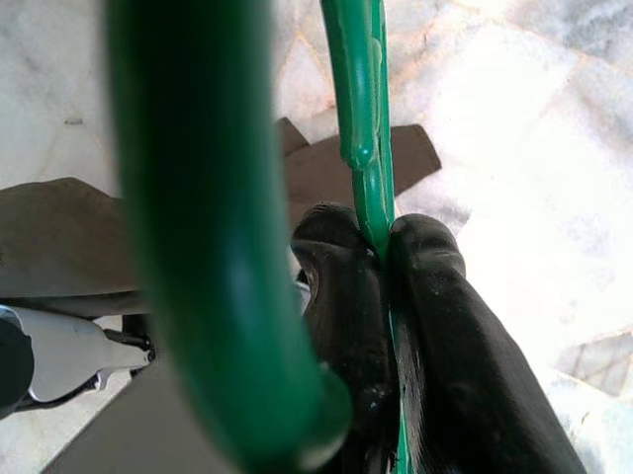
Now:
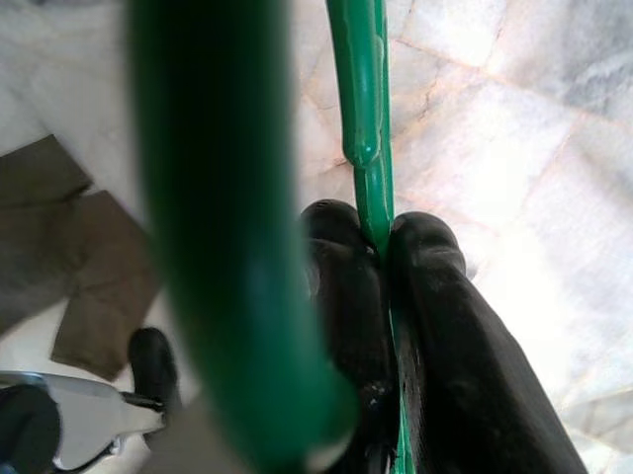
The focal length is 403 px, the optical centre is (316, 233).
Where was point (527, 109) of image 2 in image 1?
[526, 50]
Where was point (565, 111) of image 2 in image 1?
[565, 52]
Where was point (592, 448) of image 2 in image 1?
[579, 390]
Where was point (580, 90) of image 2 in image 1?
[581, 31]
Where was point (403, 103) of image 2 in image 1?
[400, 43]
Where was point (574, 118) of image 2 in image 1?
[574, 61]
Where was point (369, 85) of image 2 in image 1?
on the gripper
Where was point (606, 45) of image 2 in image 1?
out of view
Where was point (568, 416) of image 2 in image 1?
[555, 360]
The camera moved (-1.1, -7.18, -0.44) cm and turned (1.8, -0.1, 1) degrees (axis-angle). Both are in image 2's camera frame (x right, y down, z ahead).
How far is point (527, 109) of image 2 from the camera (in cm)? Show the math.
Match in image 1: (526, 50)
Lens distortion: small
Corrected for the turn = (526, 50) rotated by (-1.8, 0.1, -1) degrees = (521, 61)
Disparity in y = 61 - 109 = -48 px
Pixels from centre = 61 - 233 = -172 px
Depth = (focal length * move down - pixels from centre * move ahead) / disparity = (403 * (-7.18) - (-172) * (-0.44)) / (-48) = (-2893.54 - 75.68) / (-48) = -2969.22 / (-48) = 61.9 cm
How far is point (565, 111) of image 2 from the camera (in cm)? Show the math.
Match in image 1: (565, 52)
Lens distortion: small
Corrected for the turn = (565, 52) rotated by (-1.8, 0.1, -1) degrees = (560, 63)
Disparity in y = 63 - 111 = -48 px
Pixels from centre = 63 - 233 = -170 px
Depth = (focal length * move down - pixels from centre * move ahead) / disparity = (403 * (-7.18) - (-170) * (-0.44)) / (-48) = (-2893.54 - 74.8) / (-48) = -2968.34 / (-48) = 61.8 cm
